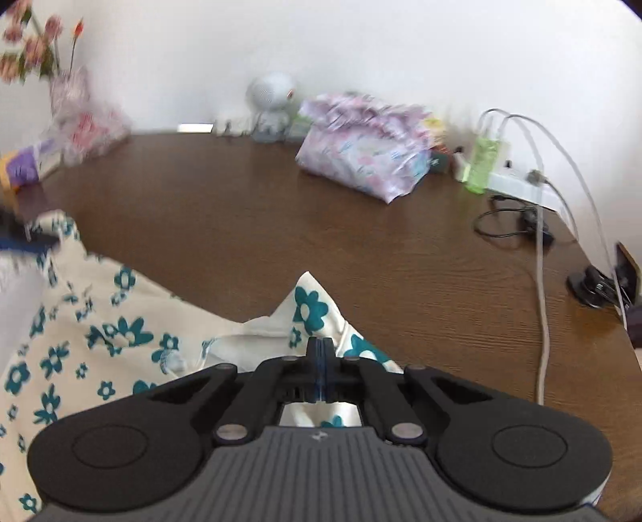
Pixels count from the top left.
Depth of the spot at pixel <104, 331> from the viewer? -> 17.8 centimetres
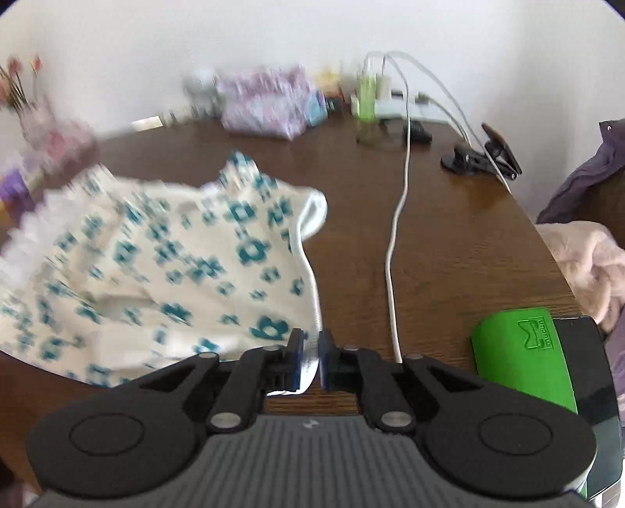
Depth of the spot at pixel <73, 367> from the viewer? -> 16.2 centimetres
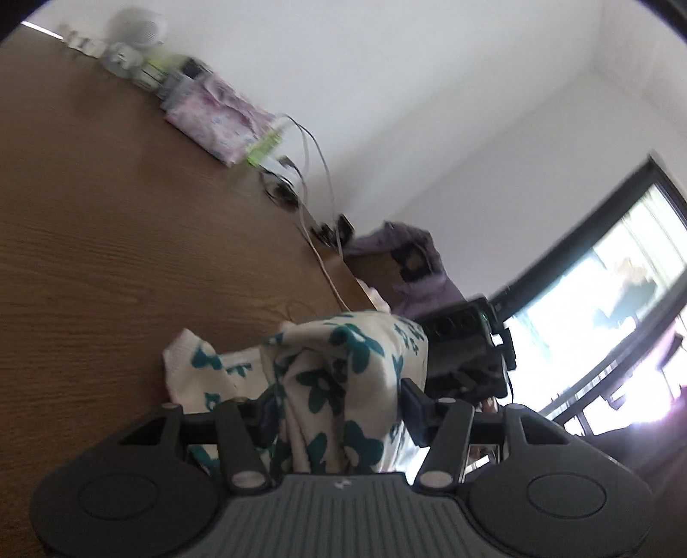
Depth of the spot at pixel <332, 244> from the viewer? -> 73.7 centimetres
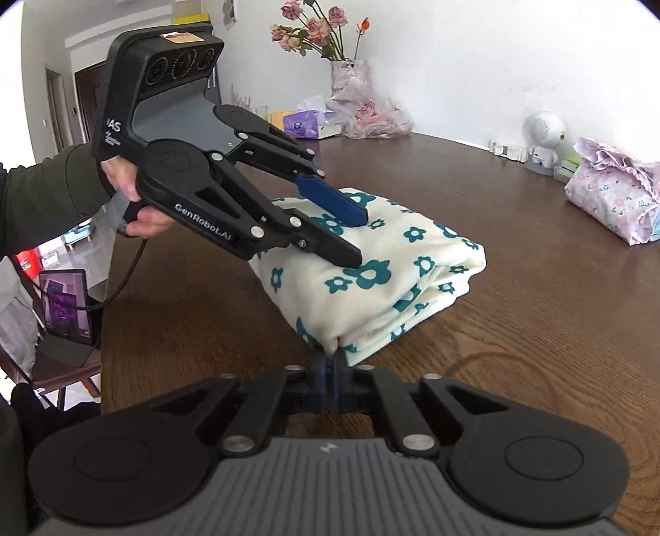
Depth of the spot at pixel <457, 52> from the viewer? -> 58.4 centimetres
